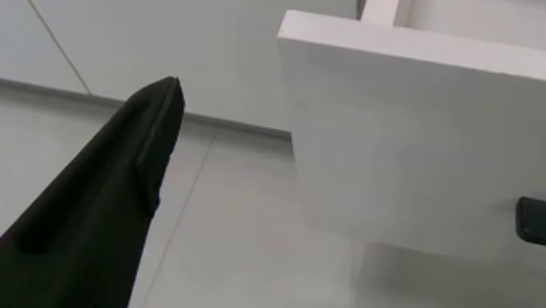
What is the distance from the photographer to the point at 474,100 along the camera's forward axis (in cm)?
25.4

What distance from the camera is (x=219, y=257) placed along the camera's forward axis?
2.603 feet

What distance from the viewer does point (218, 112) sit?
61.5 centimetres

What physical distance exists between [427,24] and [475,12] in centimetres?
5.3

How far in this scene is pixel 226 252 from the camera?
0.80 m

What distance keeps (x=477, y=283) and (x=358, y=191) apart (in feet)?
1.39

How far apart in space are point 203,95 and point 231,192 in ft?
0.92

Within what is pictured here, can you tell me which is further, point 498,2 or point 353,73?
point 498,2

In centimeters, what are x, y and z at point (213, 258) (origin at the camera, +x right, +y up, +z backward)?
(-8.3, -15.3, -79.4)

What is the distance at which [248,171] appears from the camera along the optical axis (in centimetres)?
86.3

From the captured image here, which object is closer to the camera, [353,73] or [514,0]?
[353,73]

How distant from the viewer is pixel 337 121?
315mm

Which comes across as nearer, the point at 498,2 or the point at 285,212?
the point at 498,2

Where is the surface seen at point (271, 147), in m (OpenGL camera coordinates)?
(0.001, 0.011, -0.882)

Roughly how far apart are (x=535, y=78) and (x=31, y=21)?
50.9cm

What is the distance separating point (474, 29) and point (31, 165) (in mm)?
756

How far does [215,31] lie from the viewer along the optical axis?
509 mm

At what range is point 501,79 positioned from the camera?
0.779 feet

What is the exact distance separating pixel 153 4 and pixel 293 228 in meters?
0.42

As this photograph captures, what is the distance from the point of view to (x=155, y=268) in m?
0.81

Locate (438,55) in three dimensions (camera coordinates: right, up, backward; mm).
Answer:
(81, 48, -243)

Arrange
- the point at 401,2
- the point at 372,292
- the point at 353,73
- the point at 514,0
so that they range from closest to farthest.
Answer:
the point at 353,73, the point at 401,2, the point at 514,0, the point at 372,292

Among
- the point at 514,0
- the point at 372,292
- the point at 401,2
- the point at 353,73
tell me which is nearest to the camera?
the point at 353,73
